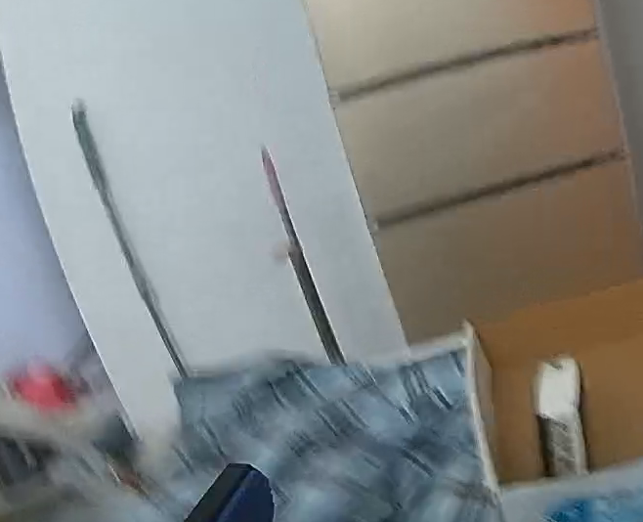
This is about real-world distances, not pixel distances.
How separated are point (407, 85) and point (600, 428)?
846 millimetres

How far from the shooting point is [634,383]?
0.328 meters

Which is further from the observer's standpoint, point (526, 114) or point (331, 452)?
point (526, 114)

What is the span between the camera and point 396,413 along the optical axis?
0.404m

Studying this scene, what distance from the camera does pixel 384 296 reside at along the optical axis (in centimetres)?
167.6

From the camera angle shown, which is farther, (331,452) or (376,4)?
(376,4)

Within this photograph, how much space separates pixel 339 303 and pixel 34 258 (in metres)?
2.339

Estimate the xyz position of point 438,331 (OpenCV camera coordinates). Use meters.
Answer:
(0.228, 0.139, 1.156)

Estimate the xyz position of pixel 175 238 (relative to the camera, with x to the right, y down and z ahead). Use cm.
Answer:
(-41.6, -6.7, 166.4)

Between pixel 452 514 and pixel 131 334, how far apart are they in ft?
5.228

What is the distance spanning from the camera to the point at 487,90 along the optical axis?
1.034m

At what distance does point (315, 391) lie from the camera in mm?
457

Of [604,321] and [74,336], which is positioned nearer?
[604,321]

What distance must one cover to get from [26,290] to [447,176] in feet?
9.264

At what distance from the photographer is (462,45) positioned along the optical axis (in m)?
1.018

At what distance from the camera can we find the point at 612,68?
1.492 metres

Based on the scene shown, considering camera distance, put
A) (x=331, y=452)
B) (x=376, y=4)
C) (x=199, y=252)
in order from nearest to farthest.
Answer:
(x=331, y=452)
(x=376, y=4)
(x=199, y=252)

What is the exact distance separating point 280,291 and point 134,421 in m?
0.660

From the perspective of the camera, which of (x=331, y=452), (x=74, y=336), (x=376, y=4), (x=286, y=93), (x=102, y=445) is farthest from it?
(x=74, y=336)

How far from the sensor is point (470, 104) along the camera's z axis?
1043mm

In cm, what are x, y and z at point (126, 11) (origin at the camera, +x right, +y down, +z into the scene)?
(-57.8, -67.6, 151.1)

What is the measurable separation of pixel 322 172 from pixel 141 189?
516 mm

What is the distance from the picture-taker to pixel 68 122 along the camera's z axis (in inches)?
62.79
